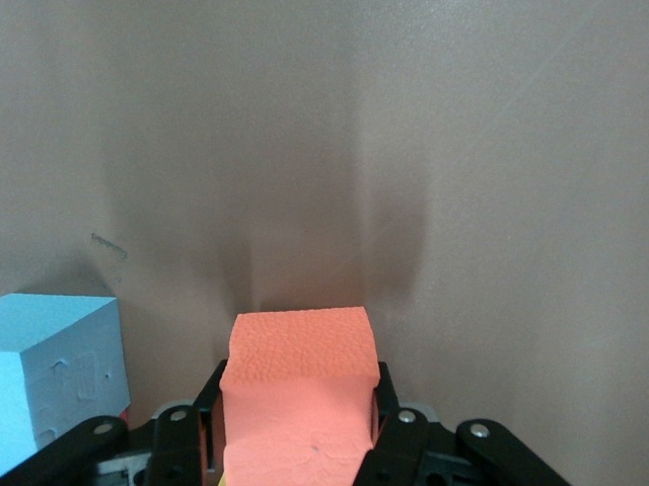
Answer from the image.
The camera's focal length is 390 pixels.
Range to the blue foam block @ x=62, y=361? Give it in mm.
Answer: 161
